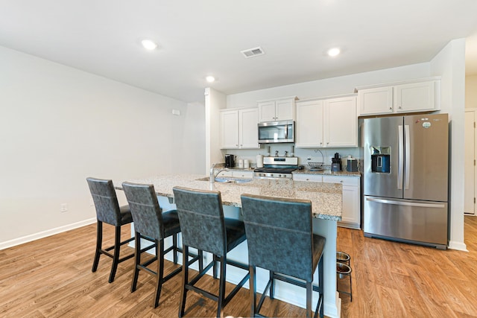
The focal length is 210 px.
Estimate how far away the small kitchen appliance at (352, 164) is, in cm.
359.2
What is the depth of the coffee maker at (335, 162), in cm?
373.0
